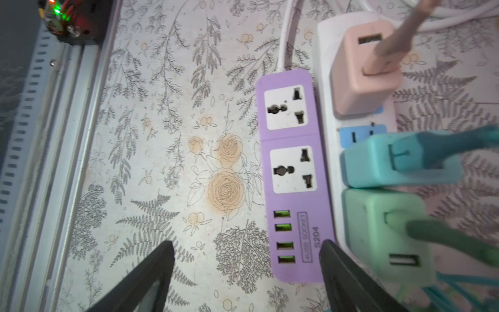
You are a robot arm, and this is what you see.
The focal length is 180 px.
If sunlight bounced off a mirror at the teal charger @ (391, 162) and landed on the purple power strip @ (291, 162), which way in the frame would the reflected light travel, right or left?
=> left
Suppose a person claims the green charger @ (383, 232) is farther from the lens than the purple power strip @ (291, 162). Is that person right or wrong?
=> wrong
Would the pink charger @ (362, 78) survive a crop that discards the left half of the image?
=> yes
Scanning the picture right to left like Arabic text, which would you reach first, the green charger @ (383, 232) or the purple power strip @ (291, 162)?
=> the green charger
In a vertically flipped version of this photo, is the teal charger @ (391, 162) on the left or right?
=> right
